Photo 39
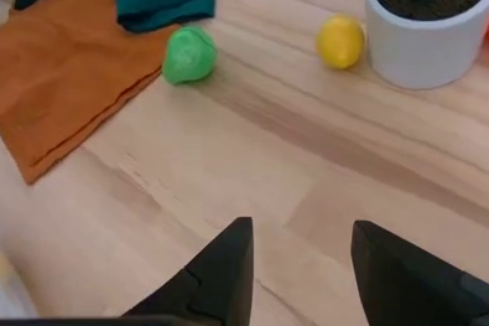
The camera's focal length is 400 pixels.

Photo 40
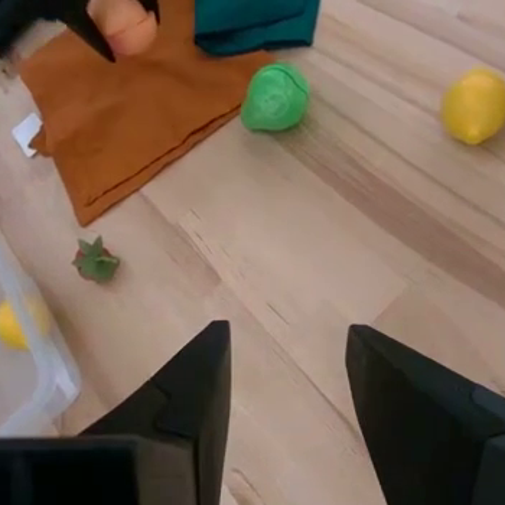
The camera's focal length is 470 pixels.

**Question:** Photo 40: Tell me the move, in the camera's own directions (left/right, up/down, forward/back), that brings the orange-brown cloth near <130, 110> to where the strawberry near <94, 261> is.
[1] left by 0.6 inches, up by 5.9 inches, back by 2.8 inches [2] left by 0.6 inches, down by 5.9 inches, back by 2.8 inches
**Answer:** 2

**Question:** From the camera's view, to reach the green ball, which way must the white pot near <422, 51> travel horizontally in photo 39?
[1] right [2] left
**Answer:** 2

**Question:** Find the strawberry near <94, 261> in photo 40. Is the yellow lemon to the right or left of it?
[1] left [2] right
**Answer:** 2

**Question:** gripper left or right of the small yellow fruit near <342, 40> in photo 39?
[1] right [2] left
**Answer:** 2

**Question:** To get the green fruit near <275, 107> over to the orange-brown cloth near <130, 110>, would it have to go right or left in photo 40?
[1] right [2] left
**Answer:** 2

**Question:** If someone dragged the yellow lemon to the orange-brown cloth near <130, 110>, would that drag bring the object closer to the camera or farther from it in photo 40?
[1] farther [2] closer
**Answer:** 1

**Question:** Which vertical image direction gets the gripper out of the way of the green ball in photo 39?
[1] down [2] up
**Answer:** 1

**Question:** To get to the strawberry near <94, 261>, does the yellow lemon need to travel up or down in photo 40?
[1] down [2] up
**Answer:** 1

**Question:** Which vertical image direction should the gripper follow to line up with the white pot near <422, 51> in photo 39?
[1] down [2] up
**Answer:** 2

